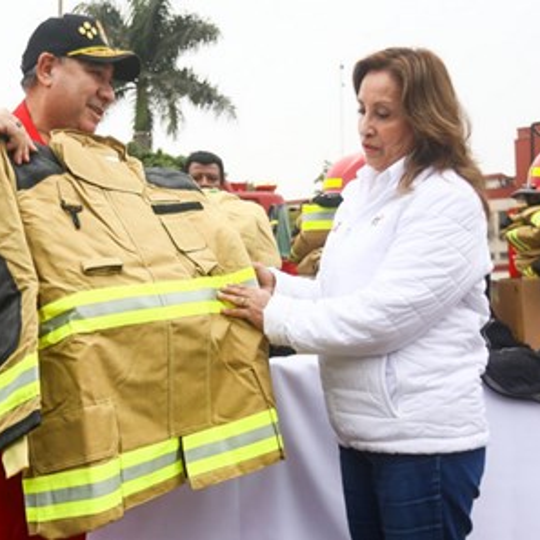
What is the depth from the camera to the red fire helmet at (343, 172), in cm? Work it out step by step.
Opposite edges: (361, 152), (323, 191)
Physical size across the line of sight ≈ 35.9 cm
Size in the image = √((361 - 323)² + (191 - 152)²) = 54 px
Focal length ≈ 730 px
Distance = focal length · physical size / size in the image = 730 · 35.9 / 54 = 485.3 cm
